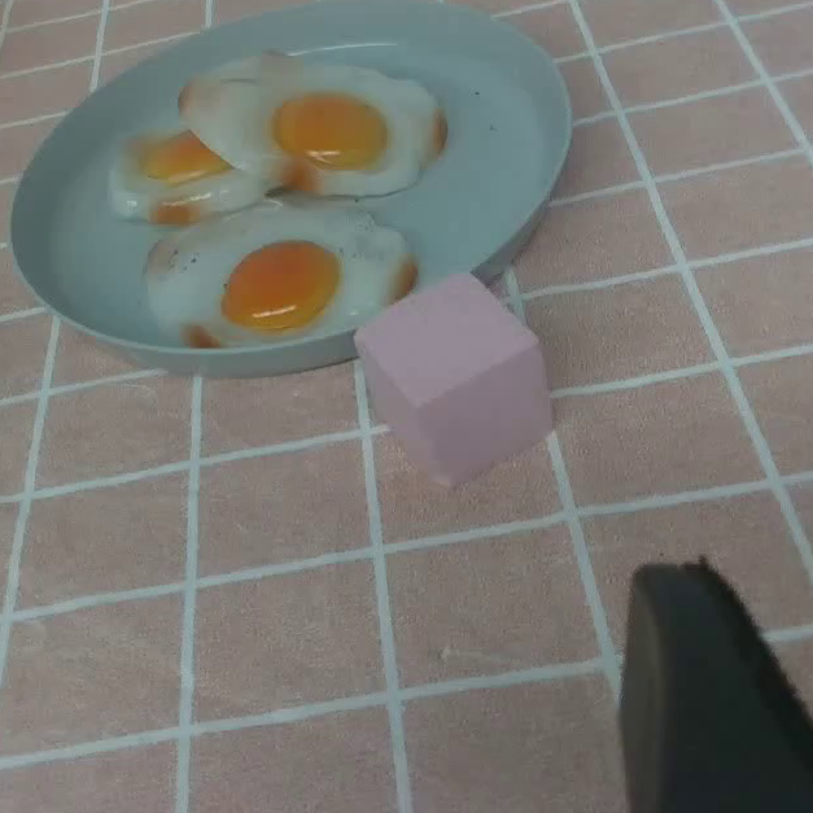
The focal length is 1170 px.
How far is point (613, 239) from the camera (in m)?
0.35
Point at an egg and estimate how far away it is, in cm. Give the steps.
Location: (278, 272)
Edges: (145, 296), (408, 246)
Apparent size = √((408 - 145)² + (296 - 246)²) = 268 px
Real size ≈ 8.4 cm
Depth = focal length · real size / apparent size = 1170 · 8.4 / 268 = 36.7 cm
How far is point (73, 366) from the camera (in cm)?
36.2
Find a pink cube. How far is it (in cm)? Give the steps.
Location: (450, 354)
Edges: (411, 294), (503, 460)
Apparent size = √((503 - 411)² + (460 - 294)²) = 190 px
Real size ≈ 4.8 cm
Depth = focal length · real size / apparent size = 1170 · 4.8 / 190 = 29.6 cm
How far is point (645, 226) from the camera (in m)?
0.35
